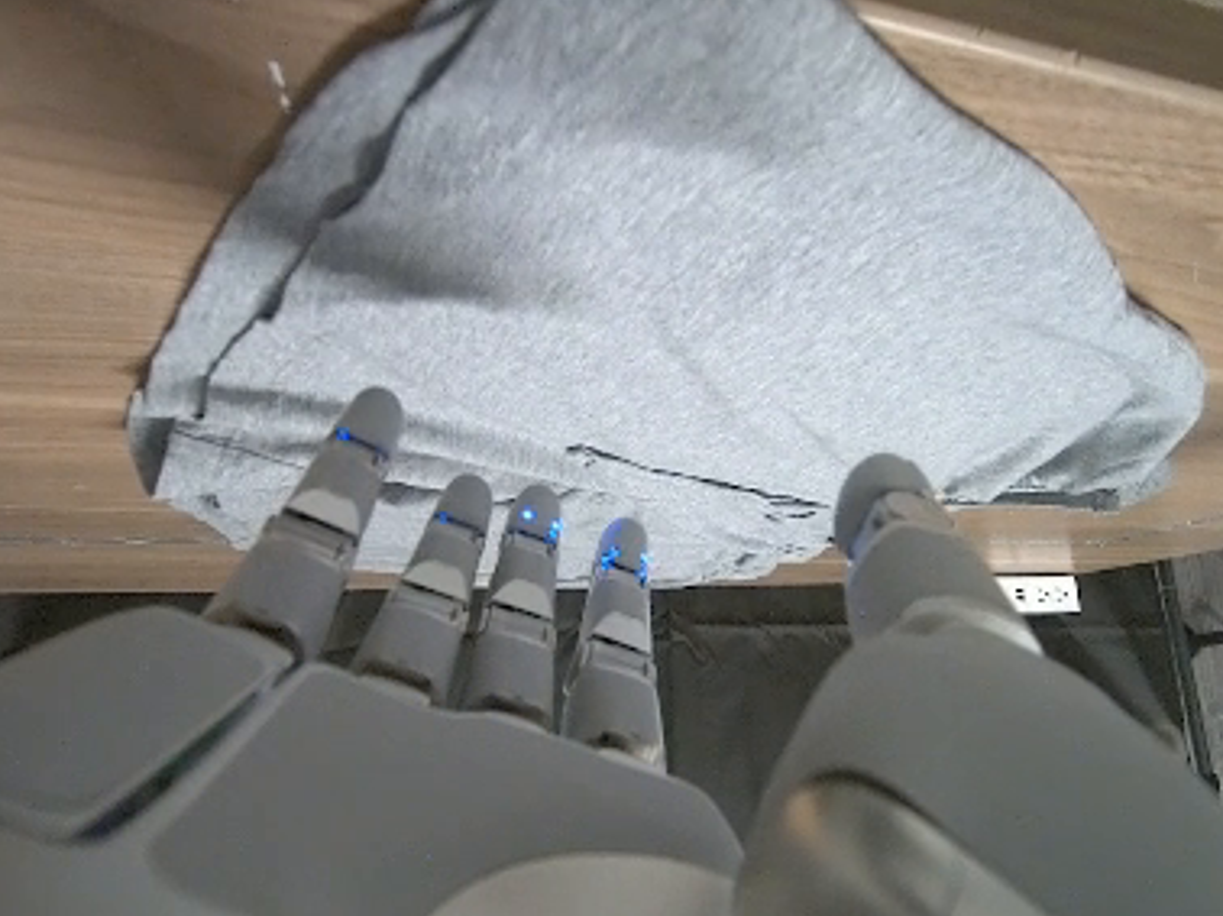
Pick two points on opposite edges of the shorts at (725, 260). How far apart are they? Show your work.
True span ~ 25.7 cm
Opposite edges: (205, 260), (1111, 260)
Span in the image = 1111 - 205 = 906 px
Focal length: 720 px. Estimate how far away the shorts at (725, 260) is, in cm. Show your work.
Depth = focal length * true span / span in the image = 720 * 25.7 / 906 = 20.4 cm
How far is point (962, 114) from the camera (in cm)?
16.0
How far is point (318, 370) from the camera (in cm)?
25.5
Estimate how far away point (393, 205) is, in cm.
17.0
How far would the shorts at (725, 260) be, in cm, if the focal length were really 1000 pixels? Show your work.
Depth = focal length * true span / span in the image = 1000 * 25.7 / 906 = 28.4 cm
